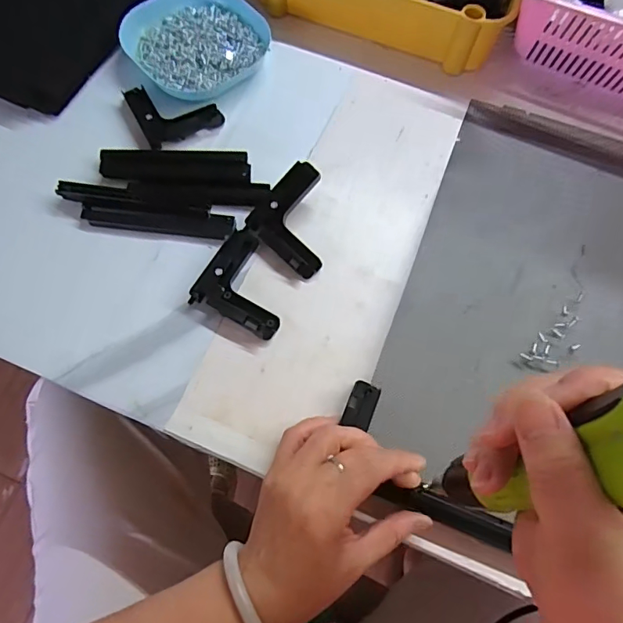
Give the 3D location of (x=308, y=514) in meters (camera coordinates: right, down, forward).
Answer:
(-0.002, 0.119, 0.277)

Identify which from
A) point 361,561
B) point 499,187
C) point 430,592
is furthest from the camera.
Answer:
point 430,592

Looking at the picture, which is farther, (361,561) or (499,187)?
(499,187)

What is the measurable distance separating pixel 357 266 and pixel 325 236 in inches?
1.53

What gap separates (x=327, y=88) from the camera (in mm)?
473

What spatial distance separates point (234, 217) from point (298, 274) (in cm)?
7.4

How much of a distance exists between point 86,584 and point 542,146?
0.621 metres

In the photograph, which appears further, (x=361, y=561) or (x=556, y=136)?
(x=556, y=136)

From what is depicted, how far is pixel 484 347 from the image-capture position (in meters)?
0.395

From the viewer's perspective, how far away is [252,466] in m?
0.352

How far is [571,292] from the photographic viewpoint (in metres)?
0.409

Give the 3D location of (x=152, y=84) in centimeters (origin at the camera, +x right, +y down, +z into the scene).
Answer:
(-15.2, -21.7, 45.3)

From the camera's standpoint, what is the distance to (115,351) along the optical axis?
37.2cm

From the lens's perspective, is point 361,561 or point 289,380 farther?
point 289,380

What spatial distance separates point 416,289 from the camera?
0.395 metres

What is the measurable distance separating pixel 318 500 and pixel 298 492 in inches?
0.59

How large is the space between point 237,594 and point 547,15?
535 mm

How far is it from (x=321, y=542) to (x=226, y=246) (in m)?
0.237

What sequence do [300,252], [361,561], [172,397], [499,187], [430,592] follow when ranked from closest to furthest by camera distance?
[361,561], [172,397], [300,252], [499,187], [430,592]

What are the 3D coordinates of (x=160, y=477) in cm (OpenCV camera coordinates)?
(-15.4, 17.0, 48.5)

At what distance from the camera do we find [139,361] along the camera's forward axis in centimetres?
36.9

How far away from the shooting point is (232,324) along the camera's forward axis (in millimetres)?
382

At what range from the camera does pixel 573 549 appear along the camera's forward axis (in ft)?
0.572
